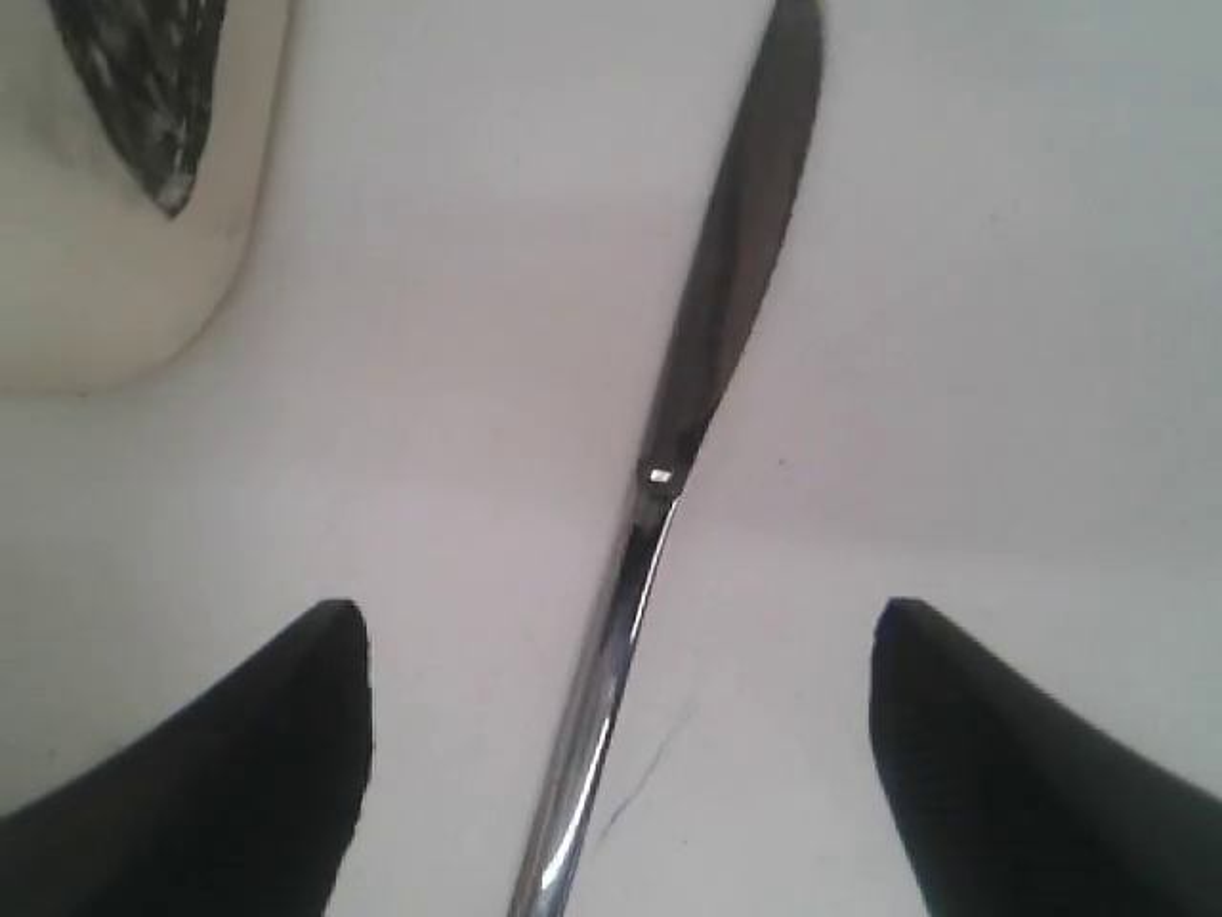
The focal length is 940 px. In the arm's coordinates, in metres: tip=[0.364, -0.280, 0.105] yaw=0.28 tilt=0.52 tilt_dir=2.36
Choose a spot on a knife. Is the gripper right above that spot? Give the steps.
Knife: at (707, 365)
Spot straight below the gripper: (715, 602)
Error right in the image ≈ 0.000 m
Error up in the image ≈ 0.049 m
Image right, in the arm's axes = (cos(yaw), sin(yaw)) = (cos(0.28), sin(0.28)) = (0.961, 0.276)
Image up, in the arm's axes = (-sin(yaw), cos(yaw)) = (-0.276, 0.961)
Move = error right × image right + error up × image up = 0.000 × (0.961, 0.276) + 0.049 × (-0.276, 0.961) = (-0.014, 0.047) m
Target = tip + move = (0.364, -0.280) + (-0.014, 0.047) = (0.350, -0.233) m
Length of the move = √((-0.014)² + 0.047²) = 0.049 m
Lined up (within 0.02 m)? 0.049 ≥ 0.02, so no
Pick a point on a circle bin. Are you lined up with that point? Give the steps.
Circle bin: at (96, 266)
Spot straight below the gripper: (715, 602)
Error right in the image ≈ -0.111 m
Error up in the image ≈ 0.065 m
Image right, in the arm's axes = (cos(yaw), sin(yaw)) = (cos(0.28), sin(0.28)) = (0.961, 0.276)
Image up, in the arm's axes = (-sin(yaw), cos(yaw)) = (-0.276, 0.961)
Move = error right × image right + error up × image up = -0.111 × (0.961, 0.276) + 0.065 × (-0.276, 0.961) = (-0.125, 0.032) m
Target = tip + move = (0.364, -0.280) + (-0.125, 0.032) = (0.239, -0.248) m
Length of the move = √((-0.125)² + 0.032²) = 0.129 m
Lined up (within 0.02 m)? 0.129 ≥ 0.02, so no
